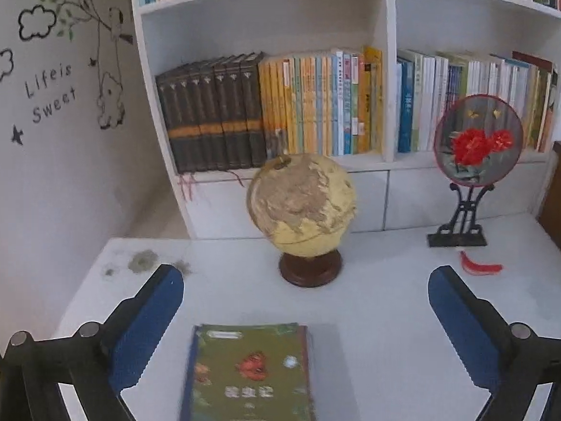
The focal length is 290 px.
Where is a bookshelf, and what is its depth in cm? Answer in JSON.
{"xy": [305, 11], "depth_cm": 64.9}
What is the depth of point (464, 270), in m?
0.57
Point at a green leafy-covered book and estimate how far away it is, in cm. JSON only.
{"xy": [247, 402], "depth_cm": 31.8}
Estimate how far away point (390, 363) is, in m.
0.41
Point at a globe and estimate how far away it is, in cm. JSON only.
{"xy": [302, 198], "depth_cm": 46.5}
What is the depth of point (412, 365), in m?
0.40
